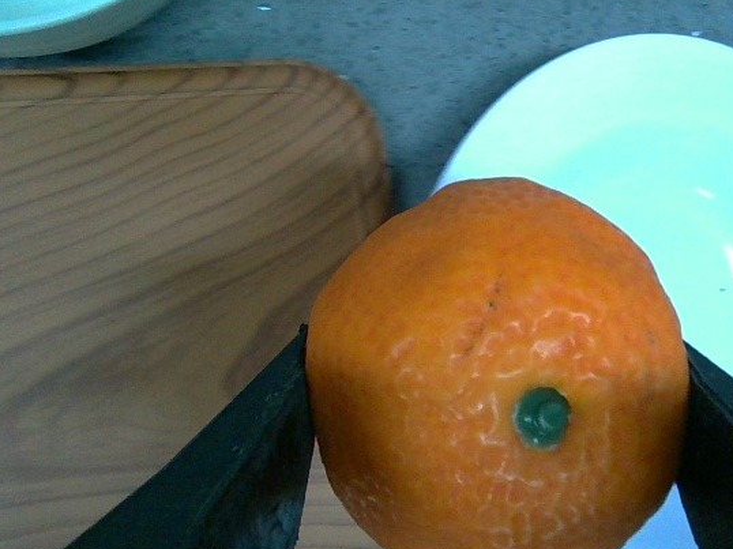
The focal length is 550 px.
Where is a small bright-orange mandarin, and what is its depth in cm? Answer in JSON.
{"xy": [497, 361], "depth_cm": 7.4}
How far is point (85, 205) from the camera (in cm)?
16.4
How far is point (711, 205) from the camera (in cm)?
22.4
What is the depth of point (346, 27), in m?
0.203
